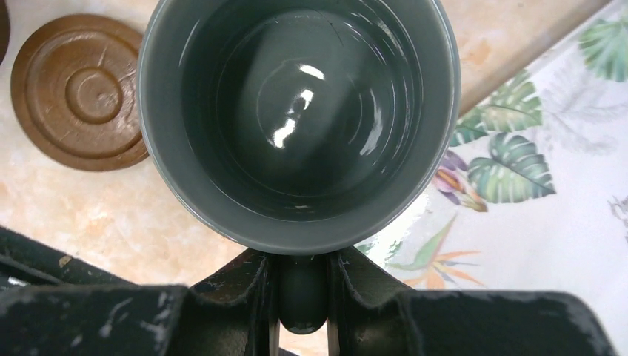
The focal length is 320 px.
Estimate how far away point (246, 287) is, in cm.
7.3
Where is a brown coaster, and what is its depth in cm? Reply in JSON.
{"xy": [75, 67], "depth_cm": 22.4}
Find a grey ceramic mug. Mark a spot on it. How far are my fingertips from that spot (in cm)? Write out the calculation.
Where the fingertips would meet: at (305, 224), depth ≈ 14.9 cm
Grey ceramic mug: at (299, 90), depth ≈ 13.0 cm
Forward = object depth - fingertip depth = 13.0 - 14.9 = -1.9 cm
Right of the fingertips ≈ -0.2 cm
Down from the fingertips ≈ -5.7 cm
Straight-line distance = sqrt(forward^2 + right^2 + down^2) = sqrt((-1.9)^2 + (-0.2)^2 + (-5.7)^2) = 6.0 cm
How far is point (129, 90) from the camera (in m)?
0.23
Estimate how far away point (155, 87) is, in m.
0.09
